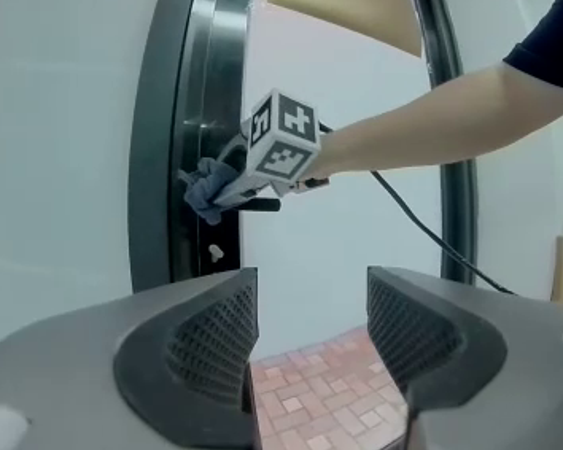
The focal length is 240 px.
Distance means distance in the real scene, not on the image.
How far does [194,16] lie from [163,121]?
22.0 cm

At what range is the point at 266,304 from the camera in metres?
0.52

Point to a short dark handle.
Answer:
[253,204]

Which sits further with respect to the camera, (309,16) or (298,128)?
(309,16)

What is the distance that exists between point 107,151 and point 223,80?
243 mm

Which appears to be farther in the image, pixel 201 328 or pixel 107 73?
pixel 107 73

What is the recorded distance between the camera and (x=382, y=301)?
0.09m

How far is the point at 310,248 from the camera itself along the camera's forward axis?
0.53m

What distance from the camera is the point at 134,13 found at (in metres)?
0.30

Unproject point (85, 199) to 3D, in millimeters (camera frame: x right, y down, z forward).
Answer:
(-333, -25, 356)

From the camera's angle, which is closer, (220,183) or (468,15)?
(220,183)

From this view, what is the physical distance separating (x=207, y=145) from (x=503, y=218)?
0.84 metres

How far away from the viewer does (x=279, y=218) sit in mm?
501

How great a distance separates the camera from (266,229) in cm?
49.7

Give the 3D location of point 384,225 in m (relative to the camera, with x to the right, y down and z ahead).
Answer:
(0.262, 0.008, 0.594)

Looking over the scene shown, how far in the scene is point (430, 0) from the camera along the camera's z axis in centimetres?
55.2

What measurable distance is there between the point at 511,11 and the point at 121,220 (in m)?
1.21

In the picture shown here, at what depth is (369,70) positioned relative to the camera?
520 mm
